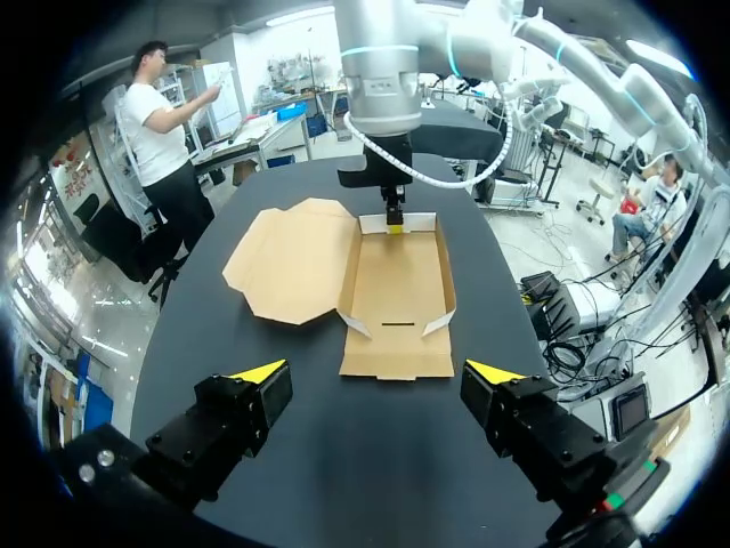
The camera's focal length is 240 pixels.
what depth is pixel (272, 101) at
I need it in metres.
2.98 metres
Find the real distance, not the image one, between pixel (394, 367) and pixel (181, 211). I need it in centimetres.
133 centimetres
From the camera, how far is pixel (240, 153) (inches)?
43 inches
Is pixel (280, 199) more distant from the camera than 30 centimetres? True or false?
True
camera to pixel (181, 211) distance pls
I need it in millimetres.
933 millimetres
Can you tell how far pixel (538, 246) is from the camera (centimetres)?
146 centimetres
